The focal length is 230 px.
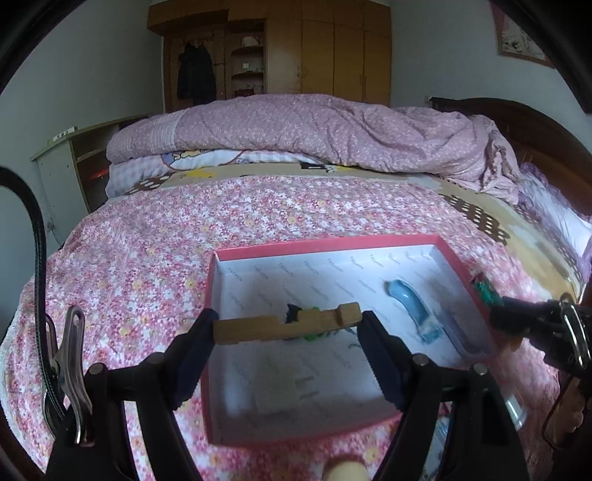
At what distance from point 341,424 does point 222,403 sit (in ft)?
0.30

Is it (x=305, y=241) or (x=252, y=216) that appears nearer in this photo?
(x=305, y=241)

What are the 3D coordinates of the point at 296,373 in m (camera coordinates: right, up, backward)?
(0.008, -0.095, -0.161)

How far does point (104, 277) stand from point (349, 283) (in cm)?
30.2

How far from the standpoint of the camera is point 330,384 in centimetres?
15.4

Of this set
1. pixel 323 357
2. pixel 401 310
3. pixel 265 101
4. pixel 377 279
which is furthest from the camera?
pixel 265 101

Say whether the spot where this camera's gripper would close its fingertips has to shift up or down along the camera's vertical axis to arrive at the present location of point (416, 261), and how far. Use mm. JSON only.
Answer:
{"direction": "up", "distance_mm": 25}

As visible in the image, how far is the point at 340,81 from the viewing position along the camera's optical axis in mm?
2179

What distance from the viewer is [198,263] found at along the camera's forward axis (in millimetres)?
248

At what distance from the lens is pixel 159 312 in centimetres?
19.3

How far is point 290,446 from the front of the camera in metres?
0.12

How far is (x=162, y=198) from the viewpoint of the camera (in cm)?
40.7

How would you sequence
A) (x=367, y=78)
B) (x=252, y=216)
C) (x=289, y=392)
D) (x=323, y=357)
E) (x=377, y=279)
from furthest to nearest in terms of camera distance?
(x=367, y=78) > (x=252, y=216) > (x=377, y=279) > (x=323, y=357) > (x=289, y=392)

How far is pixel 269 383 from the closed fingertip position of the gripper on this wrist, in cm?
7.1

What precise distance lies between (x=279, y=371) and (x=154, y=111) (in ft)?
10.94

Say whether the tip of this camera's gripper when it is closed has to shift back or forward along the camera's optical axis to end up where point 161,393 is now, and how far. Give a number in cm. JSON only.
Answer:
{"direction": "back", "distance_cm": 7.8}

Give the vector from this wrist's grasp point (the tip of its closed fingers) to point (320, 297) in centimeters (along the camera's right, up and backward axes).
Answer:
(3.3, -0.8, -8.6)

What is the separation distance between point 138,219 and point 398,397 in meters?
0.42

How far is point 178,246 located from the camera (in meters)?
0.28

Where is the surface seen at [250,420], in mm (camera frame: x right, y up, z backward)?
(-26, -122, -131)

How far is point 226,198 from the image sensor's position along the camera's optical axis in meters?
0.39

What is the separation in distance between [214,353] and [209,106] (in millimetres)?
778

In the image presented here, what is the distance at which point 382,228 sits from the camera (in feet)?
1.12

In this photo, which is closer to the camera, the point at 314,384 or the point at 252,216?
the point at 314,384

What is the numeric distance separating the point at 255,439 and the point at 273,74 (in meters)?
2.98

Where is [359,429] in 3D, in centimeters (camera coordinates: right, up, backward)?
(5.5, -13.3, -12.7)

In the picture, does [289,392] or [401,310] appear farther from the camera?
[401,310]
